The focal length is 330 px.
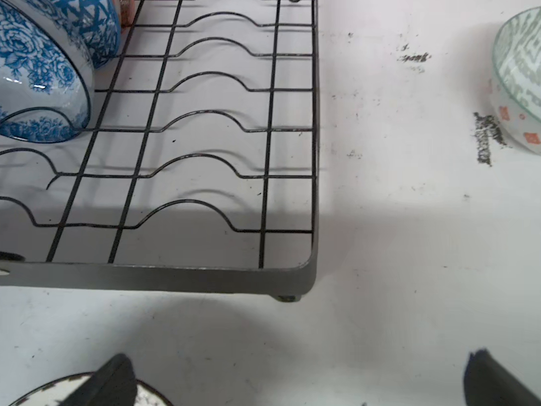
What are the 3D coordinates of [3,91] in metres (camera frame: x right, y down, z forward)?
(-0.202, -0.080, 0.269)

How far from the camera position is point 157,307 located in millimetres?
222

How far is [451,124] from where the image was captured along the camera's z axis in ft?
0.826

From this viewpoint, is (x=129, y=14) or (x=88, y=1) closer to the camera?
(x=88, y=1)

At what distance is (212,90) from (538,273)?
0.269m

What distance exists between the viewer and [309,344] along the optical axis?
203mm

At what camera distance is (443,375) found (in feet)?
0.616

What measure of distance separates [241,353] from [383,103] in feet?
0.668

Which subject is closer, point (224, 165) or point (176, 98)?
point (224, 165)

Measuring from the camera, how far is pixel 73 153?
0.275 metres

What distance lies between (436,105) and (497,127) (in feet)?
0.161

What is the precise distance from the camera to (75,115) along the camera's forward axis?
263 millimetres

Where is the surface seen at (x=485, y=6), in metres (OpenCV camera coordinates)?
(0.214, -0.183, 0.302)

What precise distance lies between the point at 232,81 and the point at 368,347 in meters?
0.218

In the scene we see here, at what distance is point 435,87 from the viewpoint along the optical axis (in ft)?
0.880

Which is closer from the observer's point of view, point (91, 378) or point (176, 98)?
point (91, 378)

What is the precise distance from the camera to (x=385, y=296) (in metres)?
0.208

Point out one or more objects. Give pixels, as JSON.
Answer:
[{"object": "single dish rack", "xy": [187, 280]}]
